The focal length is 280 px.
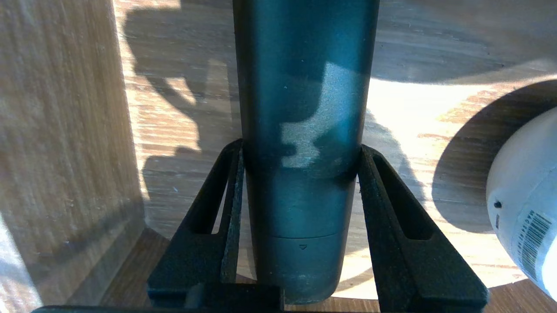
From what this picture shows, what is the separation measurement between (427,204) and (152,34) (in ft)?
0.482

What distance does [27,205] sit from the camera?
0.074 m

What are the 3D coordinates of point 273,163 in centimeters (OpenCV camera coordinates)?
(-0.2, 0.1, 10.9)

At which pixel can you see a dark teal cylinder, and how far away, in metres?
(305, 87), 0.095 metres

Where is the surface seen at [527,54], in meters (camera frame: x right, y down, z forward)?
(0.099, -0.042, 0.112)

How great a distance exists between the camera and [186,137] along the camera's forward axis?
0.418 feet

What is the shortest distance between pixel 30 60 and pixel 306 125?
3.11 inches

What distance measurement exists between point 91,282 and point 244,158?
7.4 cm

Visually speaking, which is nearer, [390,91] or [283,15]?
[283,15]

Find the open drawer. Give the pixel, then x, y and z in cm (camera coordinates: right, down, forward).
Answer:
(414, 109), at (5.8, -2.2, 12.1)

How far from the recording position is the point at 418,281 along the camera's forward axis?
0.067 metres

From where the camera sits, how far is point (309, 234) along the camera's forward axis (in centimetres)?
12.1

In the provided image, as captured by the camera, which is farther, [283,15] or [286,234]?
[286,234]

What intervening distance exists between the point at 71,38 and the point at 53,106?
0.022 m

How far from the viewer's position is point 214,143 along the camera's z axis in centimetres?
12.9

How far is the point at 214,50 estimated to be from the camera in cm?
11.1

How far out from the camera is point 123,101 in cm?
11.7

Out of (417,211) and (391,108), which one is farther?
(391,108)

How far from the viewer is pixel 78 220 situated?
95 millimetres
